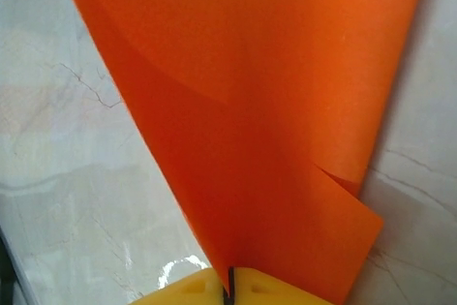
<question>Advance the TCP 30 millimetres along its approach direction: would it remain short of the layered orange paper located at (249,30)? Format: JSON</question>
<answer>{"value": false}</answer>
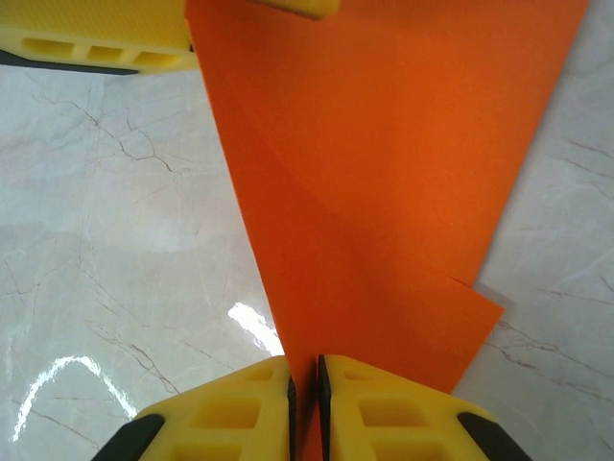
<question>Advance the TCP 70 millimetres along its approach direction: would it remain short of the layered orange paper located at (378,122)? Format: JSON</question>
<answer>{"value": false}</answer>
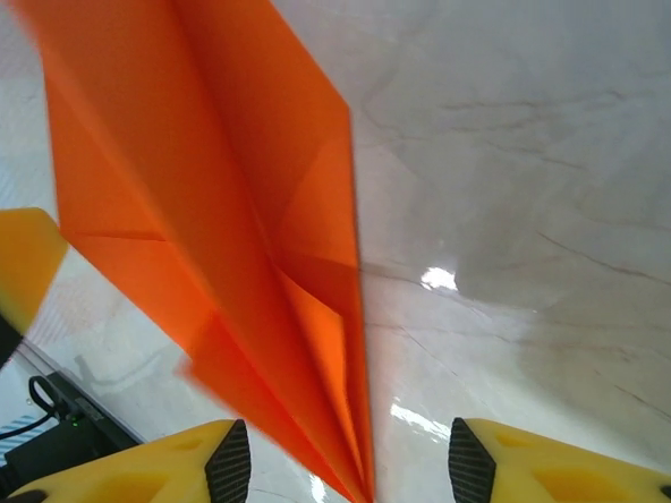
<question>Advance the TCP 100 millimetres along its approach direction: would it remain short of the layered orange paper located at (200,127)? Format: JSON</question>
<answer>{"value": false}</answer>
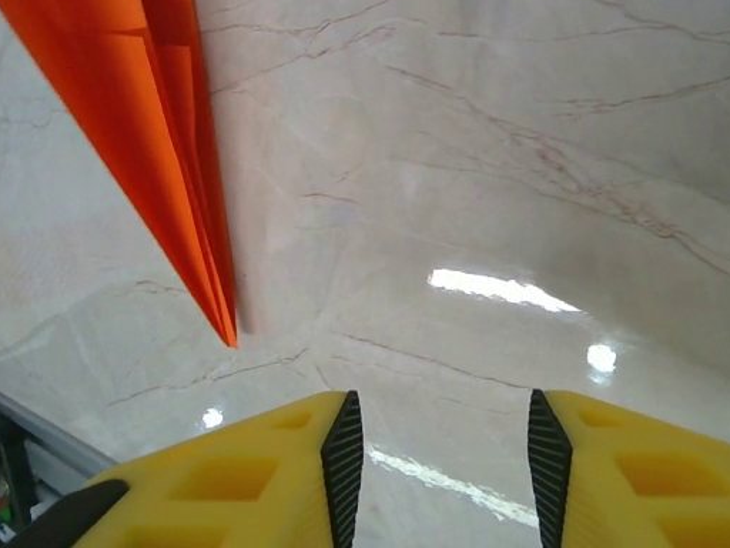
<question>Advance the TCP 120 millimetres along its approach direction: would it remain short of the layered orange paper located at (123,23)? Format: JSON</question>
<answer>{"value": false}</answer>
